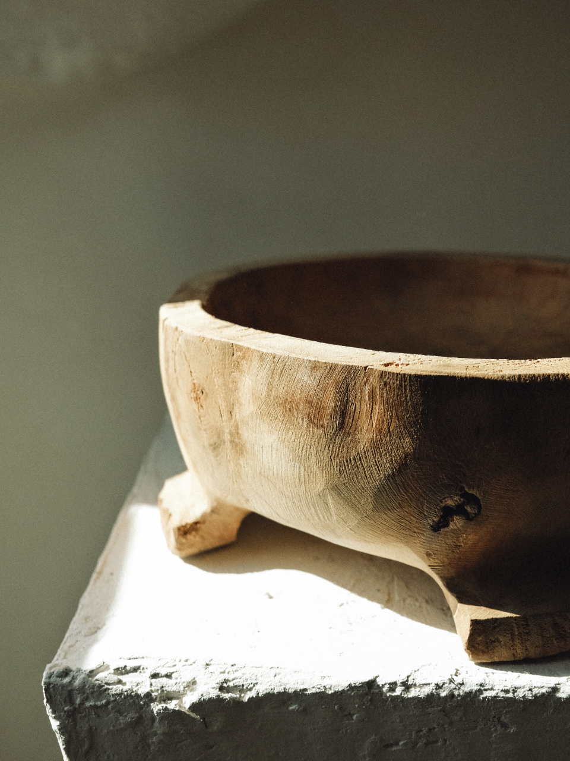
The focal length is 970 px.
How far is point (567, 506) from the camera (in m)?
0.468
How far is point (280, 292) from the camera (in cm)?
66.4
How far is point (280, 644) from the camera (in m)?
0.492
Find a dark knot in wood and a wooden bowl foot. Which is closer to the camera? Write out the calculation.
Dark knot in wood: at (456, 509), depth ≈ 46.3 cm
Wooden bowl foot: at (195, 516), depth ≈ 55.1 cm
Compare the depths: 46.3 < 55.1
Answer: dark knot in wood
